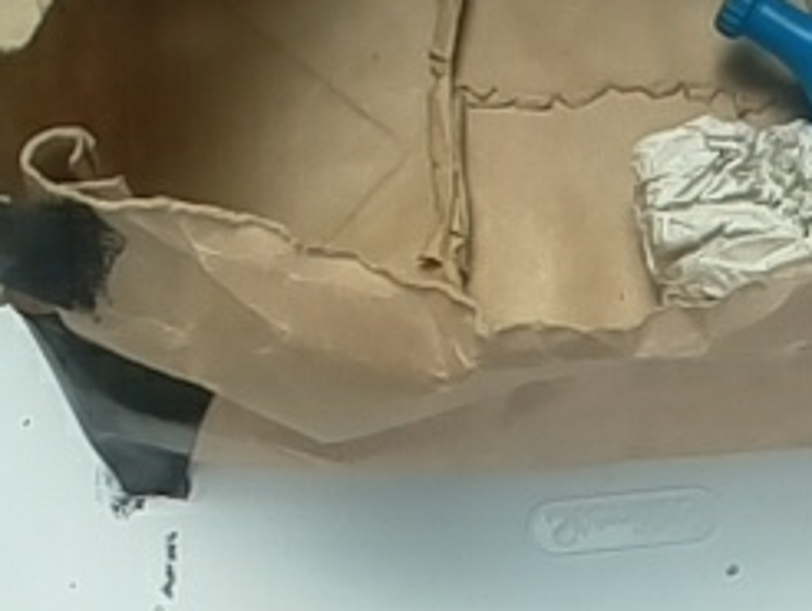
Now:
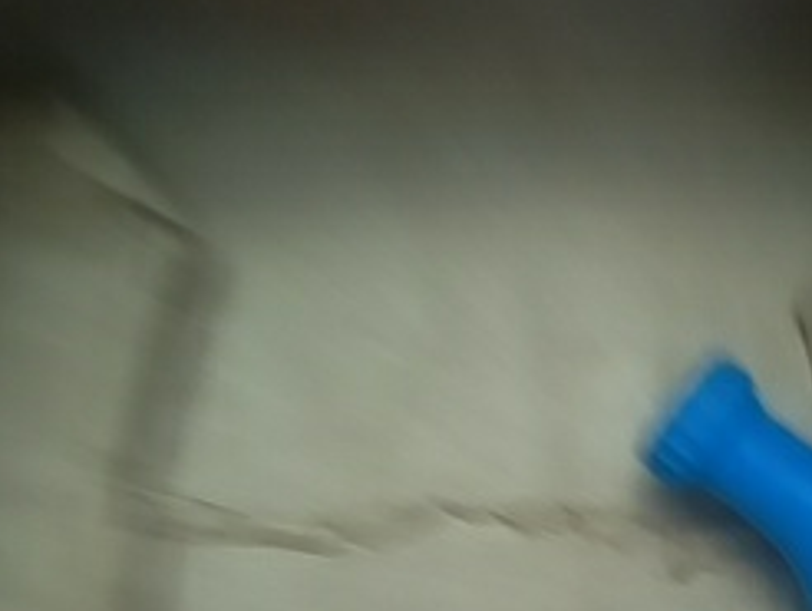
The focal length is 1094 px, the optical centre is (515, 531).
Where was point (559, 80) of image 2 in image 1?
out of view
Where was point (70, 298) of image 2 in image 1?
out of view
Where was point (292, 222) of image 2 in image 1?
out of view
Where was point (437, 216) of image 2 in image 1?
out of view
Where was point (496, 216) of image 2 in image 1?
out of view
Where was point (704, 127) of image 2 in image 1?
out of view
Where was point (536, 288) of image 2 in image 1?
out of view
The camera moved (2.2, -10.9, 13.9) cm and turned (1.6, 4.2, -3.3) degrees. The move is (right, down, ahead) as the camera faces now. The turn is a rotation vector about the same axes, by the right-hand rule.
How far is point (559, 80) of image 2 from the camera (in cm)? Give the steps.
Same point in image 1: out of view, so can't triangulate
Depth ≈ 16.2 cm
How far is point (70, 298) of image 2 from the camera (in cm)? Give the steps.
Same point in image 1: out of view, so can't triangulate
Depth ≈ 15.4 cm
